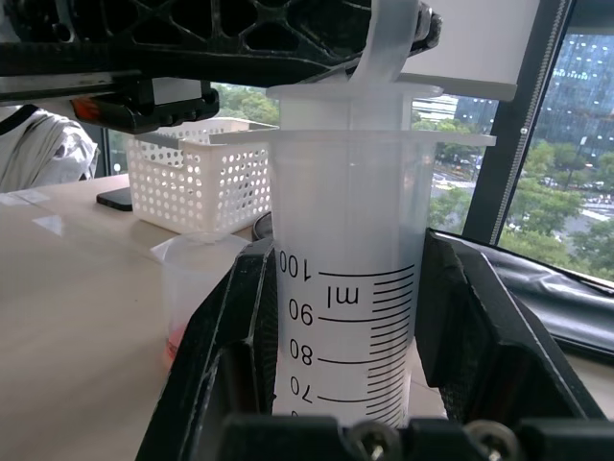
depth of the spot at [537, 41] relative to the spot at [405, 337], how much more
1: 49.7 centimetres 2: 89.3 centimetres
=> 1: 49.7 centimetres
